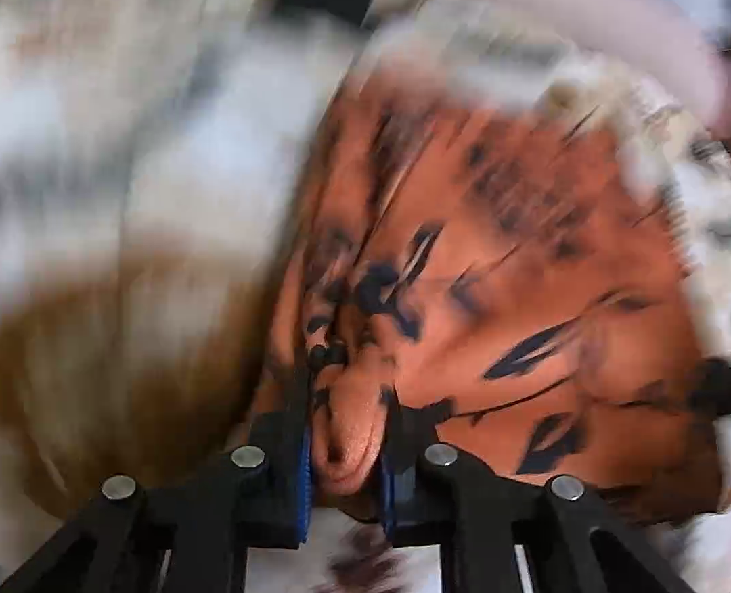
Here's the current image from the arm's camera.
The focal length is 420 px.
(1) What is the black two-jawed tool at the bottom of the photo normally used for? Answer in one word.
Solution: Gripping
(2) Is distance camera to pixel x=292, y=424 smaller than 20 cm? (Y/N)
Solution: Y.
(3) Tell me which of pixel x=339, y=406 and pixel x=512, y=361 sits nearer to the lens. Tell me briefly.
Solution: Going with pixel x=339, y=406.
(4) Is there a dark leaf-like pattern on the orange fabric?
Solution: Yes, the orange fabric has a dark leaf-like pattern on it.
(5) Who's closer to the camera, pixel x=332, y=399 or the orange garment located at x=507, y=266? Tell me briefly.
Solution: Pixel x=332, y=399, it seems.
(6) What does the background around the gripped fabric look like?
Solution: It is a blurry, mostly whitish background with patches of brown and dark colours.
(7) Measured from the camera, is pixel x=216, y=243 farther than pixel x=204, y=352? (Y/N)
Solution: Y.
